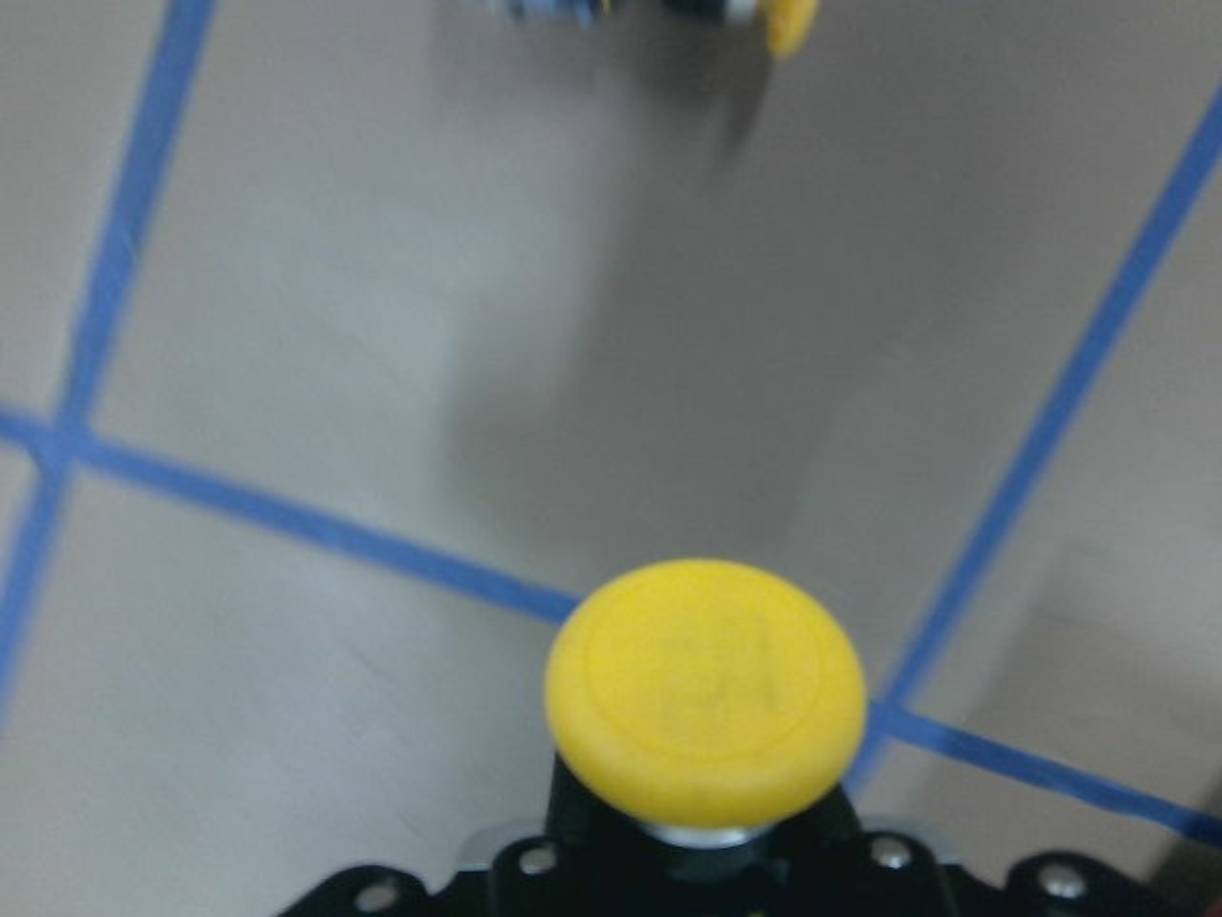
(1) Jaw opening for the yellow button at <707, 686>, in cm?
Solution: Around 4.2 cm, I'd say.
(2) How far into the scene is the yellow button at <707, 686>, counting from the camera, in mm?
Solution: Roughly 114 mm.
